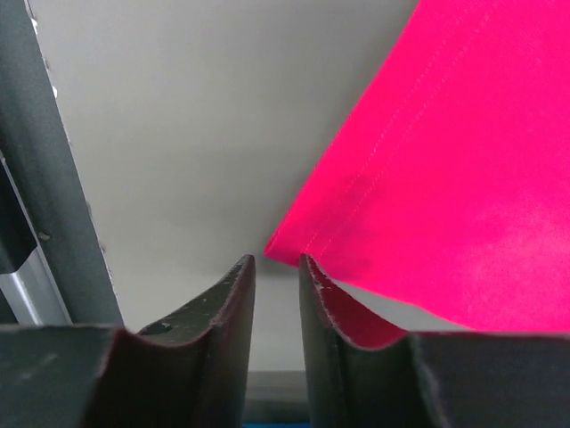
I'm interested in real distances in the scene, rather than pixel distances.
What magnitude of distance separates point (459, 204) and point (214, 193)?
10.0cm

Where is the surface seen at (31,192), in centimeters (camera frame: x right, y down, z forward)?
(-10.8, -1.1, 14.8)

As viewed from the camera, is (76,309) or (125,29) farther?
(76,309)

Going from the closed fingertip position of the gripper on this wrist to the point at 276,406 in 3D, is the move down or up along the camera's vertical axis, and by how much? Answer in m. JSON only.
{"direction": "down", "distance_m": 0.096}

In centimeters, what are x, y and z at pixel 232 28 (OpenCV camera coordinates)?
(-1.7, -6.0, 11.1)

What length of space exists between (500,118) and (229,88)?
9.8 centimetres

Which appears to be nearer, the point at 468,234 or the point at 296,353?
the point at 468,234

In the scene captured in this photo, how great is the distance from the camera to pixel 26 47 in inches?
4.53

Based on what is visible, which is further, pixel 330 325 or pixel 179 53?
pixel 179 53

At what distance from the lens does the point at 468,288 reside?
0.165 metres

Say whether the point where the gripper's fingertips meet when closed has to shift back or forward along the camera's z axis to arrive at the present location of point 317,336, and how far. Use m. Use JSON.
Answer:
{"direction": "back", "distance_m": 0.068}

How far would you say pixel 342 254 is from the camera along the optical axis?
0.154 meters

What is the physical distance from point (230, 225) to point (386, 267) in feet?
0.238

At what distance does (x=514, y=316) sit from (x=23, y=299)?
24.0 centimetres

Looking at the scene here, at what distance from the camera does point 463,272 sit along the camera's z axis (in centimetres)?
16.0

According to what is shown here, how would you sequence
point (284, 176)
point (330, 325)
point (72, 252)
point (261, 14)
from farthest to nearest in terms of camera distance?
point (72, 252)
point (284, 176)
point (261, 14)
point (330, 325)

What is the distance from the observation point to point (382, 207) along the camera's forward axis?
143 millimetres

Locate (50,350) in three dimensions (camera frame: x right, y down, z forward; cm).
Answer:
(-2.2, 1.3, 3.3)

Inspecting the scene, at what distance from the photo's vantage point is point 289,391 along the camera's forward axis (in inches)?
8.10

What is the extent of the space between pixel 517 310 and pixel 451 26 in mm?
140

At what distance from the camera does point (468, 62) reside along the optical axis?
11.6 centimetres

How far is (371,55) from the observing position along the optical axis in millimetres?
116

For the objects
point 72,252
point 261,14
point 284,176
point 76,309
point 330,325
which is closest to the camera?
point 330,325

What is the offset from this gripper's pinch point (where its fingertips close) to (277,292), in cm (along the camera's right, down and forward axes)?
(0.0, 1.6, 1.8)

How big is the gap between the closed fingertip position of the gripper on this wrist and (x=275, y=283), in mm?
19

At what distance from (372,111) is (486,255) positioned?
0.087 metres

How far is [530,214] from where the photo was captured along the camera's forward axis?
0.145m
